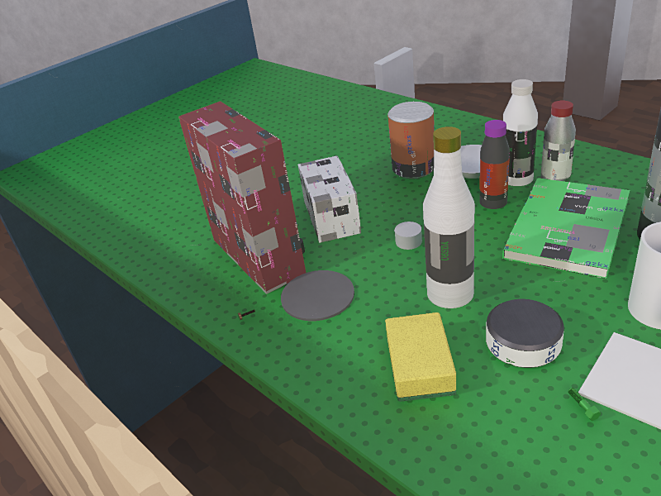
Measured point to point, the can @ (411,139) and the coaster @ (317,295) are 33 centimetres apart.
Out of the book @ (568,227) and the spot at (77,118), the one further from the camera is the spot at (77,118).
Relative to the camera, the spot at (427,444) sits at a depth of 65 centimetres.
Of the can @ (411,139) and the coaster @ (317,295), the camera is farther from the can.
Along the camera's viewing axis, the spot at (445,356) is 70 centimetres out.
